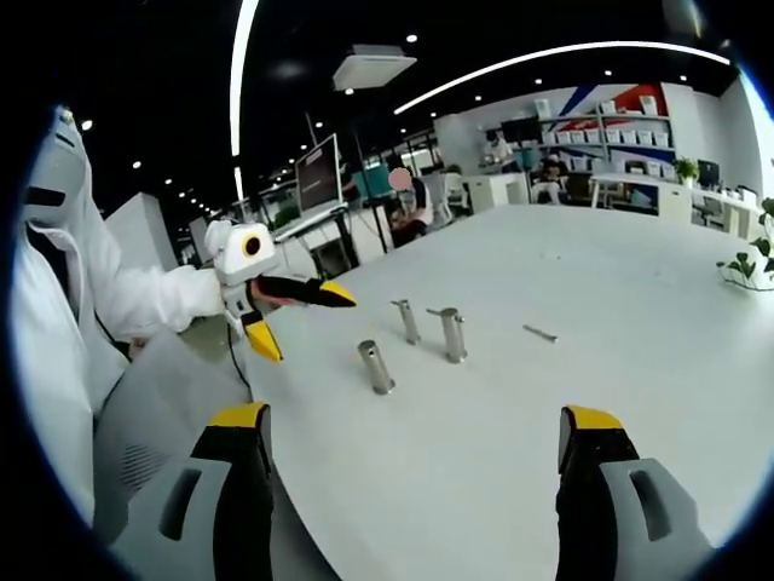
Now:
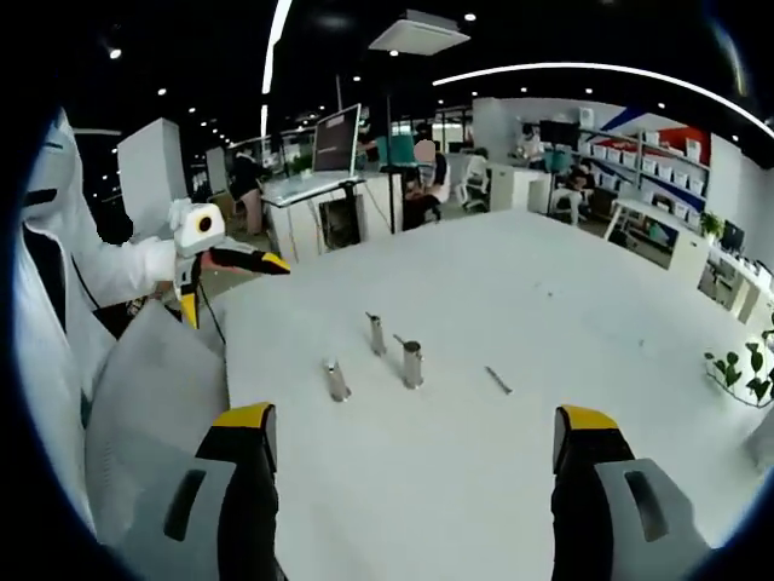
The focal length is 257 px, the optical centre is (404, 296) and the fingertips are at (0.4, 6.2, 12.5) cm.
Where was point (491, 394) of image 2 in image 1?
[538, 347]
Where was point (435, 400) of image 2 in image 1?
[485, 367]
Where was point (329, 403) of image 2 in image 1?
[373, 397]
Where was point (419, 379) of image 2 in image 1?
[462, 351]
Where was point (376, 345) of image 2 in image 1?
[409, 334]
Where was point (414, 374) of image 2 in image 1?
[456, 346]
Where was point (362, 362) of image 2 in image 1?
[398, 353]
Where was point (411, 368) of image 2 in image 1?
[452, 338]
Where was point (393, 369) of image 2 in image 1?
[433, 351]
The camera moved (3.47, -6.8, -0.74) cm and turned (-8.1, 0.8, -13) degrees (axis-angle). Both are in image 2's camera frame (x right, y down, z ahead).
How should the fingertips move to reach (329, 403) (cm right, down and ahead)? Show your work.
In image 1: (373, 397)
Lens distortion: too large to triangulate
Depth by eye ~ 28.9 cm
Right of the camera ~ -9.3 cm
Down from the camera ~ 13.3 cm
From the fingertips = (right, down, depth) - fingertips = (-9.3, 13.3, 28.9) - (0.4, 6.2, 12.5) = (-9.7, 7.1, 16.4) cm
Would the fingertips close on that exact spot? no
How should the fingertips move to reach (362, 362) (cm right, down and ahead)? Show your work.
In image 1: (398, 353)
Lens distortion: small
With the camera's turn undone = (398, 353) rotated by (8.1, -0.8, 13) degrees = (386, 313)
Disparity in y = 313 - 362 = -49 px
Pixels from centre = 313 - 296 = 17 px
Depth = (focal length * move down - pixels from centre * move ahead) / disparity = (257 * (-6.8) - 17 * (-0.74)) / (-49) = (-1747.6 - (-12.58)) / (-49) = -1735.02 / (-49) = 35.4 cm
Right of the camera ~ -6.0 cm
Down from the camera ~ 9.5 cm
From the fingertips = (right, down, depth) - fingertips = (-6.0, 9.5, 35.4) - (0.4, 6.2, 12.5) = (-6.4, 3.3, 22.9) cm
Would the fingertips close on that exact spot? no
